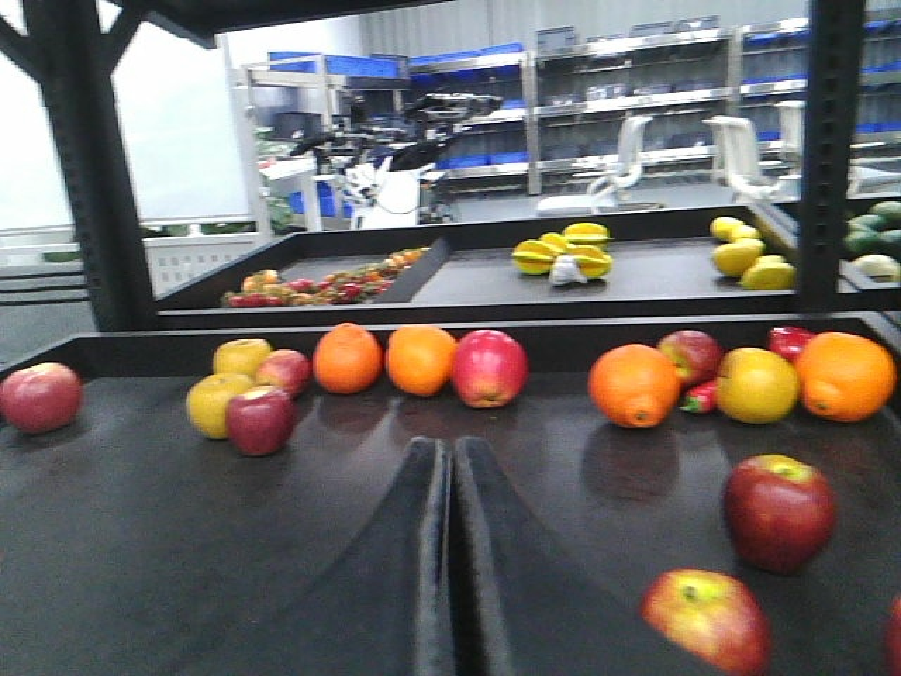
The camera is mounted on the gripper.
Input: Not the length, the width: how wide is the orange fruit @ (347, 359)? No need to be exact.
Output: About 4 inches.
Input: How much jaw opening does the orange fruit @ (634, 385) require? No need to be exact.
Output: About 4 inches.
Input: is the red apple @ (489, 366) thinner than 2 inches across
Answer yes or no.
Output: No.
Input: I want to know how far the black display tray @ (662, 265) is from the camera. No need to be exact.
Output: About 57 inches.
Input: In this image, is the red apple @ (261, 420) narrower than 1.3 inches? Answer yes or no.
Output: No.
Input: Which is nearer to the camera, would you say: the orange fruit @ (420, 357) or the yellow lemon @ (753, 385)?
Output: The yellow lemon.
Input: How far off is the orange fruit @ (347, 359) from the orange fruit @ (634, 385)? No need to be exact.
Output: About 15 inches.
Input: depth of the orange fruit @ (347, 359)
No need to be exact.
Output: About 37 inches.
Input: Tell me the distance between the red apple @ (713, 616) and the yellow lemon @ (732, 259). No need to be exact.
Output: About 40 inches.
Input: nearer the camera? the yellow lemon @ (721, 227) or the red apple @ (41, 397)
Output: The red apple.
